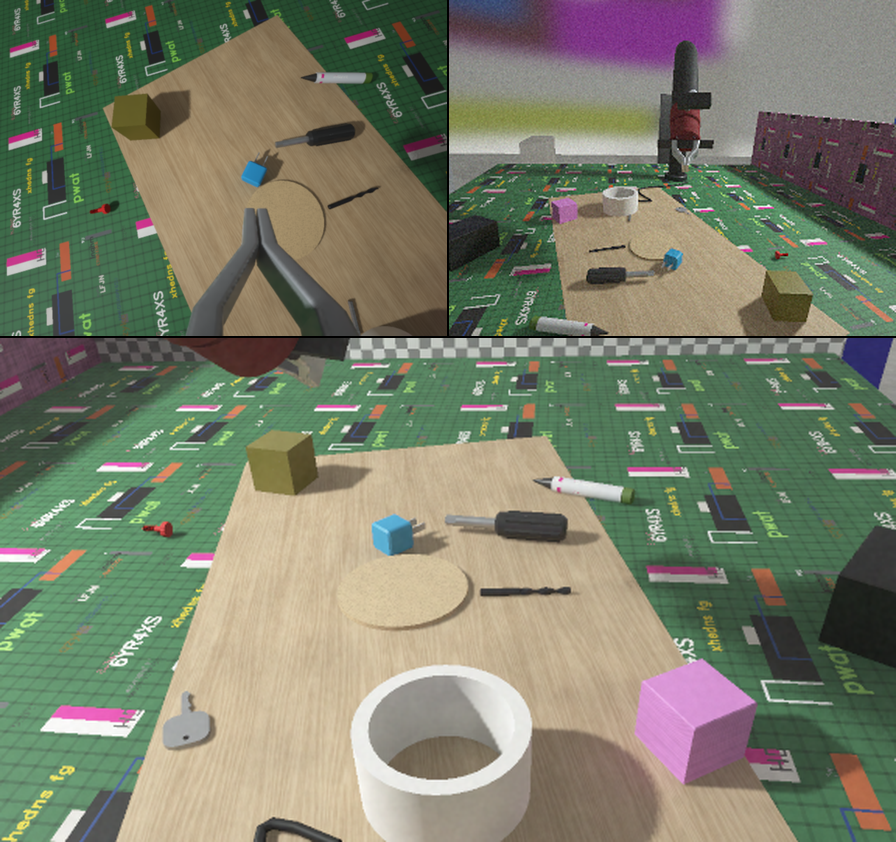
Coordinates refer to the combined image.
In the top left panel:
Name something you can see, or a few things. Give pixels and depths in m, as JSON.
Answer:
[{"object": "bolt", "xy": [104, 209], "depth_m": 0.281}, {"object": "charger", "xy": [254, 173], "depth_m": 0.262}, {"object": "coaster", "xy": [291, 215], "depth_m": 0.266}, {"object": "marker", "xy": [340, 77], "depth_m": 0.298}, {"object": "screwdriver", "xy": [322, 135], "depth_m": 0.269}, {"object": "block", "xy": [136, 117], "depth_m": 0.272}]

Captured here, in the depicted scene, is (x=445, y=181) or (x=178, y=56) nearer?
(x=445, y=181)

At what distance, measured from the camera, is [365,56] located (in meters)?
0.319

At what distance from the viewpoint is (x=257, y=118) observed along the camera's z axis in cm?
30.8

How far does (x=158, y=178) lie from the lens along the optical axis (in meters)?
0.299

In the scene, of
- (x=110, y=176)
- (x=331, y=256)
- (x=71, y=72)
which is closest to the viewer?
(x=331, y=256)

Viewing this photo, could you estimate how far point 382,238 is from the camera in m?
0.253

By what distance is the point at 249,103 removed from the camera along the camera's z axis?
1.036 feet

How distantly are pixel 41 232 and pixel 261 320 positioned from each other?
0.336m

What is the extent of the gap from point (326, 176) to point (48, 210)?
0.417 metres

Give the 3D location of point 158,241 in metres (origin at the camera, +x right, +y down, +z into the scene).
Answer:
(-0.092, 0.103, 0.277)

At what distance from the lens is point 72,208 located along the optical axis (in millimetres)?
300

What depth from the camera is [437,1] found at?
0.332m

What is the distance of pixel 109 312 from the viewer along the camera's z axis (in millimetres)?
261

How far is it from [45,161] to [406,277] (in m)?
0.541

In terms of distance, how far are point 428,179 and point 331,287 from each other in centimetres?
19.6

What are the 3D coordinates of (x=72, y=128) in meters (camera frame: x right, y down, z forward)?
(-0.256, -0.068, 0.335)

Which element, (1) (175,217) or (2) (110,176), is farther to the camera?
(2) (110,176)
